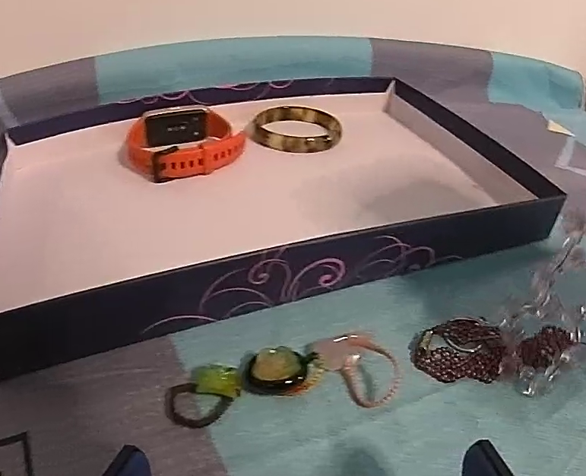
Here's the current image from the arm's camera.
Length of the straight line joining the spot at (x=273, y=428) and the spot at (x=42, y=1)?
A) 18.0cm
B) 36.4cm
=> B
Length of the straight line joining the spot at (x=372, y=409) and the spot at (x=65, y=351)?
A) 6.8cm
B) 11.5cm
=> B
Length of the straight line joining the spot at (x=90, y=423) and the spot at (x=48, y=49)?
A) 14.9cm
B) 32.4cm
=> B
Now determine: the spot at (x=273, y=428) or the spot at (x=42, y=1), which is farther from the camera?
A) the spot at (x=42, y=1)
B) the spot at (x=273, y=428)
=> A
how far away is the spot at (x=372, y=409) from the camera in this shot
A) 15.4cm
B) 32.2cm
C) 7.4cm
D) 67.1cm
=> A
Tell me the distance from the viewpoint to the spot at (x=296, y=153).
A) 58.8cm
B) 114.3cm
C) 30.3cm
D) 15.6cm
=> C
How far does the spot at (x=48, y=49) lie from the point of view of this shot?
A) 12.9cm
B) 53.0cm
C) 20.7cm
D) 33.1cm
=> D
What's the z-distance of the spot at (x=65, y=351) from the camera?
A) 9.4cm
B) 3.4cm
C) 5.6cm
D) 15.6cm
=> D
